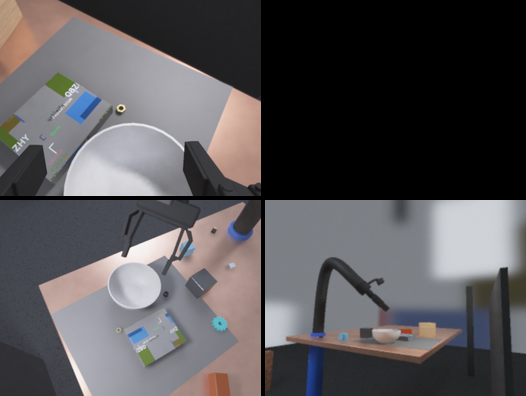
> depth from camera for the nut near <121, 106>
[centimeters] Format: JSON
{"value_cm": 35.4}
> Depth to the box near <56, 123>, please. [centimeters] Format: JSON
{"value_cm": 31.2}
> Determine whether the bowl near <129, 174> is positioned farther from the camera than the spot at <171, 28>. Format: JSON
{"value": false}
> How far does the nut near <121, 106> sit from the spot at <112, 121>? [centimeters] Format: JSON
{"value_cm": 3.0}
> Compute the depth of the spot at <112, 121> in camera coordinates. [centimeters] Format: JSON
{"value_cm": 34.4}
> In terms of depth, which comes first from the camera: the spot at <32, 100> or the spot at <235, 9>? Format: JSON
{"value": "spot at <32, 100>"}
